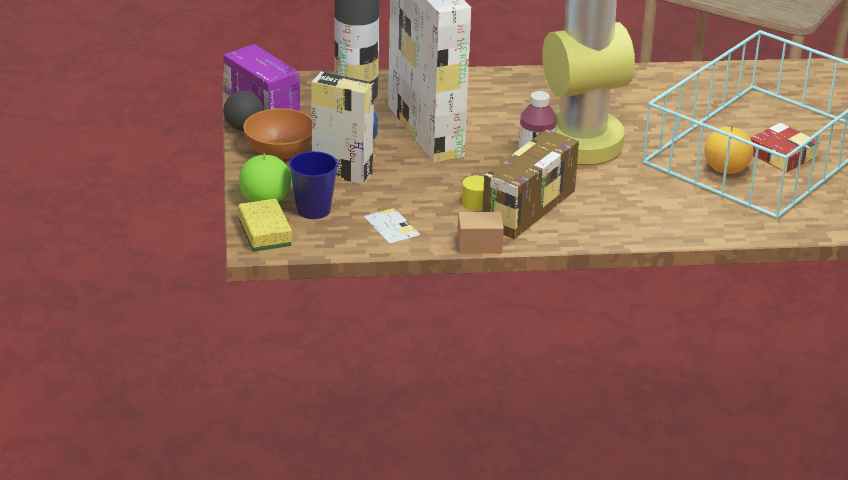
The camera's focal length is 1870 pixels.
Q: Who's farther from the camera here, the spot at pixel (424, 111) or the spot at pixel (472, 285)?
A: spot at pixel (472, 285)
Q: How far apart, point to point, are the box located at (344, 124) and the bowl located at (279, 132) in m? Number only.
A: 0.19
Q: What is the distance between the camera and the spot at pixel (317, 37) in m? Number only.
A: 5.29
